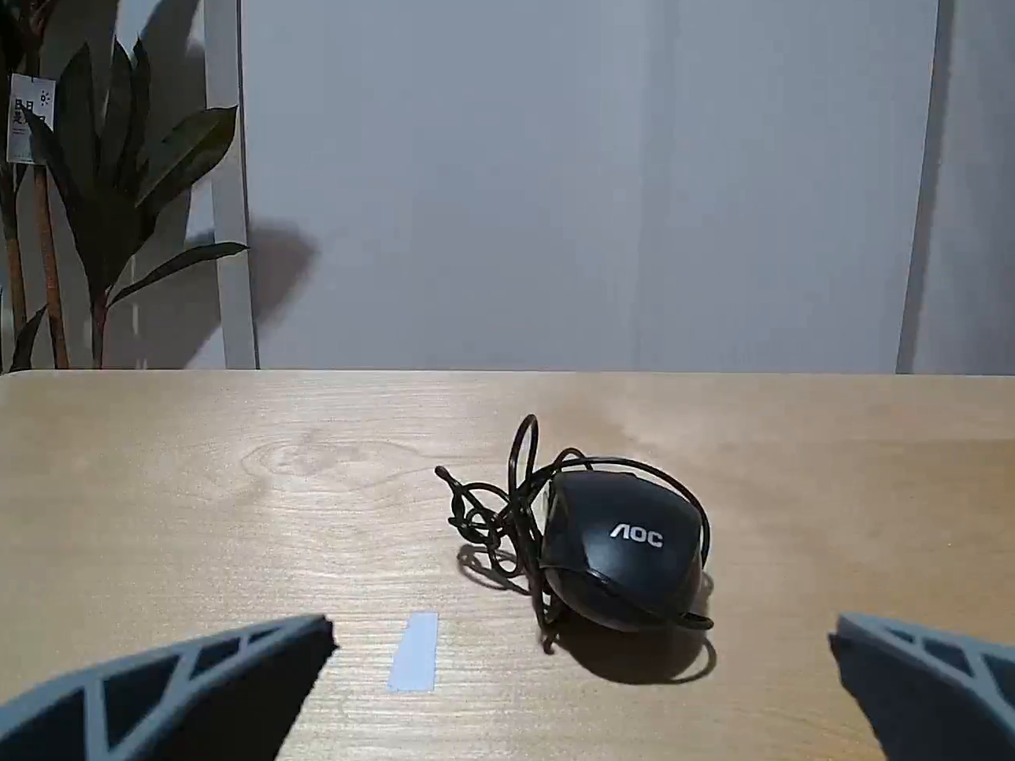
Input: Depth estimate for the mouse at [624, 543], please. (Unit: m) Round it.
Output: Maybe 0.24 m.
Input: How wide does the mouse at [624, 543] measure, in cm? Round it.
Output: Something like 6 cm.
